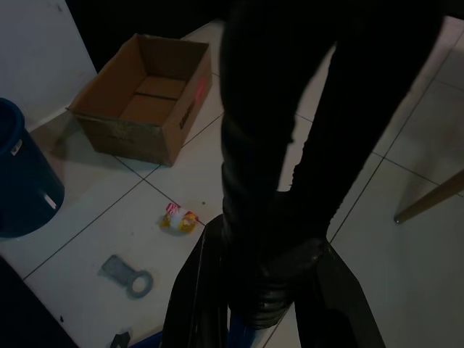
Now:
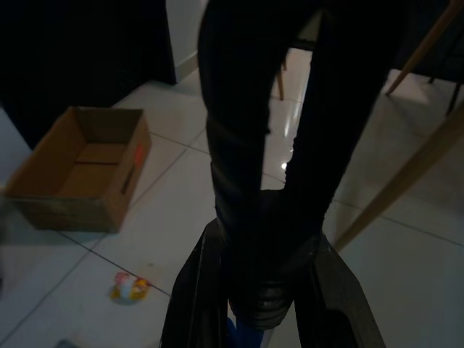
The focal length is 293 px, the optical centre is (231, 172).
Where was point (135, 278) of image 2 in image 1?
[185, 212]
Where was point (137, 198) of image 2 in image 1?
[193, 136]
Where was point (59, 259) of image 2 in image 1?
[114, 182]
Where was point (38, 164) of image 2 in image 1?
[103, 87]
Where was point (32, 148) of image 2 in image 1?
[98, 71]
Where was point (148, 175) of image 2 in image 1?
[206, 114]
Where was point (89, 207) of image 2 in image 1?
[148, 135]
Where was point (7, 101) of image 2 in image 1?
[79, 16]
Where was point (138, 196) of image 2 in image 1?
[193, 134]
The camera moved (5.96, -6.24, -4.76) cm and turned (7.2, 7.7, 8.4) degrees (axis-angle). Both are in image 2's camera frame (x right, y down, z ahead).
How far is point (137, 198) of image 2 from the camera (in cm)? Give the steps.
In image 1: (193, 136)
Lens distortion: small
Without the rotation = (193, 136) rotated by (-7.2, -7.7, -8.4) degrees = (150, 181)
Disparity in y = 181 - 198 = -17 px
Pixels from centre = 181 - 172 = 9 px
Depth = (focal length * move down - pixels from centre * move ahead) / disparity = (293 * (-6.24) - 9 * (-4.76)) / (-17) = (-1828.32 - (-42.84)) / (-17) = -1785.48 / (-17) = 105.0 cm
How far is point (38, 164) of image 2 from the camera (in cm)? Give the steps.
In image 1: (103, 87)
Lens distortion: small
Without the rotation = (103, 87) rotated by (-7.2, -7.7, -8.4) degrees = (48, 144)
Disparity in y = 144 - 164 = -20 px
Pixels from centre = 144 - 172 = -28 px
Depth = (focal length * move down - pixels from centre * move ahead) / disparity = (293 * (-6.24) - (-28) * (-4.76)) / (-20) = (-1828.32 - 133.28) / (-20) = -1961.6 / (-20) = 98.1 cm
